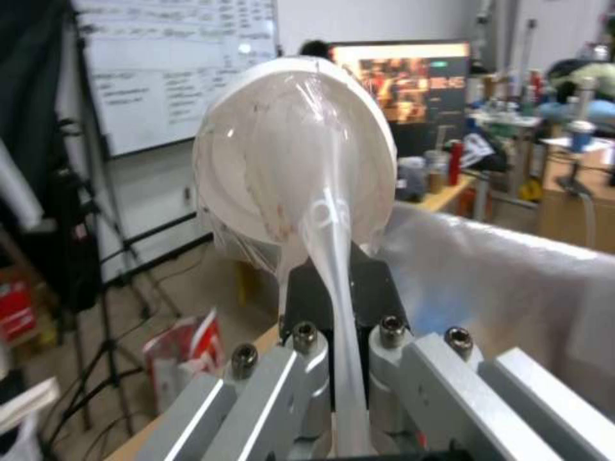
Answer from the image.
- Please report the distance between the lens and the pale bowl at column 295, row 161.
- 14cm.
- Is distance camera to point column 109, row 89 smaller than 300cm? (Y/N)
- Y.
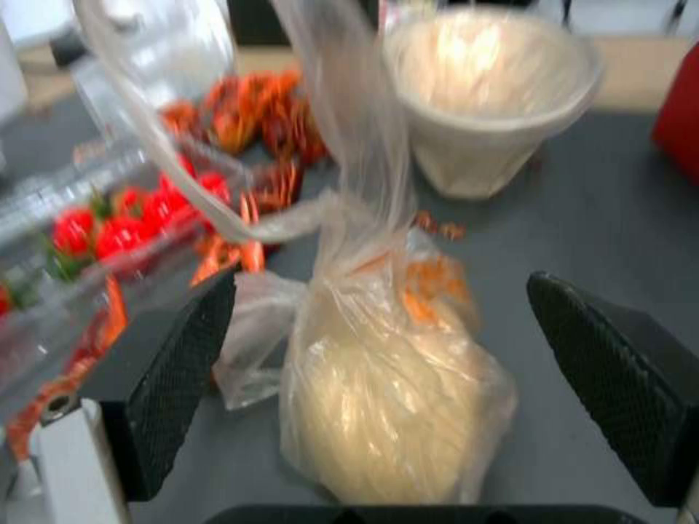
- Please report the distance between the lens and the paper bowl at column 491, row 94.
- 32cm.
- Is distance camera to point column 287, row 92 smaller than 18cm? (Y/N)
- N.
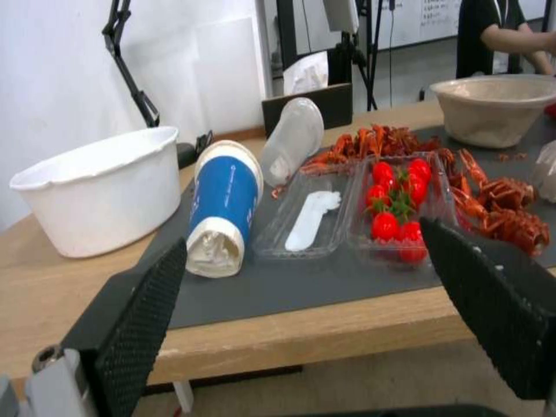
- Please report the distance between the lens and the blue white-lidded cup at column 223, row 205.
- 30cm.
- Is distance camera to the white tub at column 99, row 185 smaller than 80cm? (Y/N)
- Y.
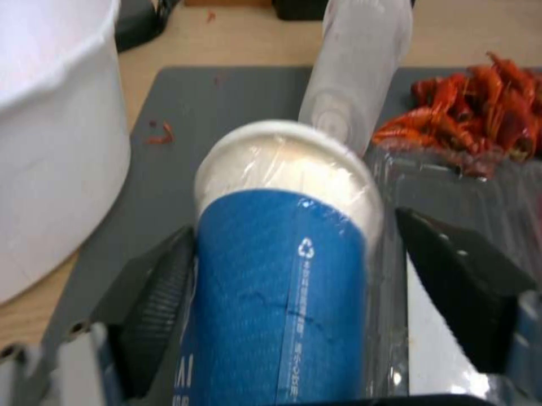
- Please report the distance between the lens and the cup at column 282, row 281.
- 9cm.
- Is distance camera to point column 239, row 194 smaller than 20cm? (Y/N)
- Y.
